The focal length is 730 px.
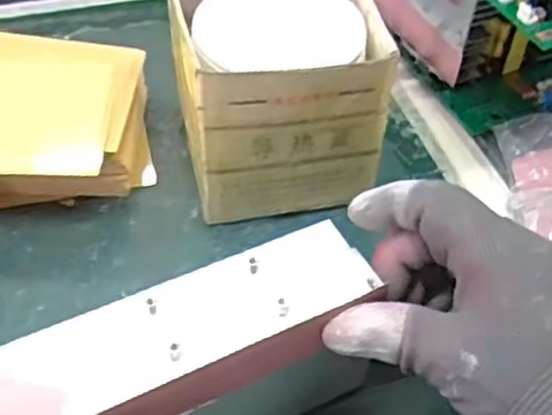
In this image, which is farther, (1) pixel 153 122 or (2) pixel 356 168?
(1) pixel 153 122

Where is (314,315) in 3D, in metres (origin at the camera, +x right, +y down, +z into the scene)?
(0.016, 0.044, 0.297)

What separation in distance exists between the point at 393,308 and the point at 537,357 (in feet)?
0.20

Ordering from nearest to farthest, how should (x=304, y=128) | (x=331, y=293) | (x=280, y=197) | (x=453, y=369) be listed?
(x=453, y=369)
(x=331, y=293)
(x=304, y=128)
(x=280, y=197)

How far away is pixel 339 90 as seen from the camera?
372 mm

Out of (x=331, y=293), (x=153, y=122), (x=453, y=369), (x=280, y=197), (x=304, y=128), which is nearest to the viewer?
(x=453, y=369)

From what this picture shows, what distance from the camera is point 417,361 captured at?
28.4cm

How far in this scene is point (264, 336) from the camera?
0.957 ft

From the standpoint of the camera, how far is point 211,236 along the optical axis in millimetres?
427

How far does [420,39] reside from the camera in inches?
20.64

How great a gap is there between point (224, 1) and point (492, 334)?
238 mm

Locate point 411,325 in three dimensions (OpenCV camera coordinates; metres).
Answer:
(0.054, 0.047, 0.287)

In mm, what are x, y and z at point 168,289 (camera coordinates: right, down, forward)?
(-44, 34, 299)

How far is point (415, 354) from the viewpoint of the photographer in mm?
284

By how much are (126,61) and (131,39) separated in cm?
8.4

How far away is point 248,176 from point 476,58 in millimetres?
210

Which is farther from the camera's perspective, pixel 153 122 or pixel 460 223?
pixel 153 122

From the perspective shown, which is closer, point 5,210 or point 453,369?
point 453,369

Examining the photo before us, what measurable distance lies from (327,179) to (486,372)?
18.1 centimetres

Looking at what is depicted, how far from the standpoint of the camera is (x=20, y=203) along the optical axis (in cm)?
43.2

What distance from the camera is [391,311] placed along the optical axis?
0.29 m

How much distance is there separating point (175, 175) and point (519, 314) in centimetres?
25.3

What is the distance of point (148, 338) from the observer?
11.32 inches
